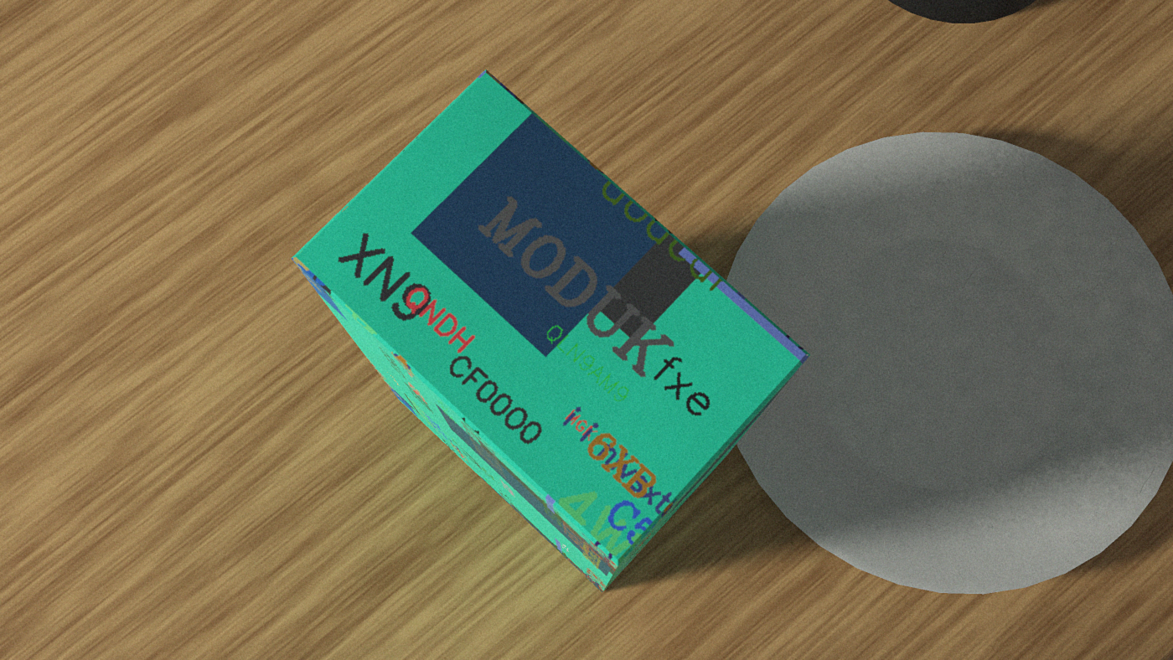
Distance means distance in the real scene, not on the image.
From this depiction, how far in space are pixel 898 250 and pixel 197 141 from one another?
24.8 centimetres

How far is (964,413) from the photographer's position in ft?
1.40

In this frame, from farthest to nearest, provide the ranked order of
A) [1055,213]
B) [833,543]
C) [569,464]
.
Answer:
1. [1055,213]
2. [833,543]
3. [569,464]

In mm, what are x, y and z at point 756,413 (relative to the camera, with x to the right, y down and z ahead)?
(35, 17, 261)

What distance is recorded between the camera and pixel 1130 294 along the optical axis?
427 millimetres

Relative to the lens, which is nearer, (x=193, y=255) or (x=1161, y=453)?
(x=1161, y=453)

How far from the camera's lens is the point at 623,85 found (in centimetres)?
45.8

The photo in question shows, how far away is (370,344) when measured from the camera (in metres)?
0.30

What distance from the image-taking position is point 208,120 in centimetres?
45.4

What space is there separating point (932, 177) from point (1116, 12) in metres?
0.10

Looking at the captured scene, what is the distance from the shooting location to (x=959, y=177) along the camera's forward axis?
43.7cm

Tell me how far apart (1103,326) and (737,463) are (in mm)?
131

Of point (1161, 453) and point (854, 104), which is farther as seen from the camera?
point (854, 104)

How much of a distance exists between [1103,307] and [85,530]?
34.5cm

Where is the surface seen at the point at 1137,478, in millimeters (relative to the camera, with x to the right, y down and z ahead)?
(176, 48, 410)

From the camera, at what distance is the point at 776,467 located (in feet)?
1.35

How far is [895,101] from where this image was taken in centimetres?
45.8
